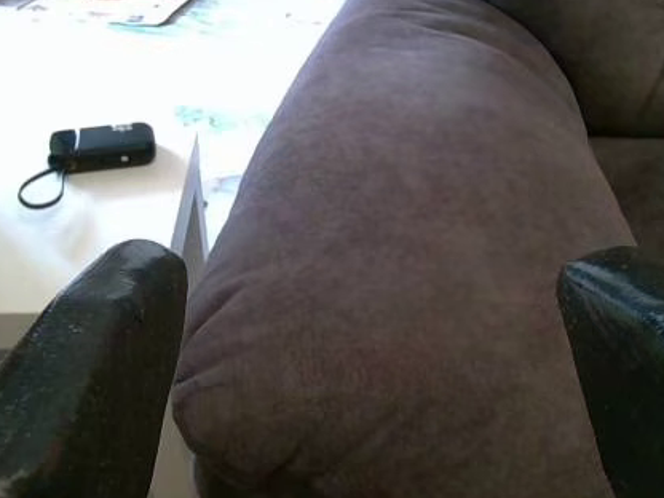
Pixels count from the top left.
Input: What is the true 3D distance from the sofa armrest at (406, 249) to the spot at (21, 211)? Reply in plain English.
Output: About 55.6cm apart.
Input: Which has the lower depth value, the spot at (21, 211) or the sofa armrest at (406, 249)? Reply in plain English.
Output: the sofa armrest at (406, 249)
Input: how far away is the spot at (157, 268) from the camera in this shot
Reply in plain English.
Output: 9.3cm from the camera.
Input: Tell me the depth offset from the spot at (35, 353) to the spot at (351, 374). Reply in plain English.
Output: About 20.5cm.
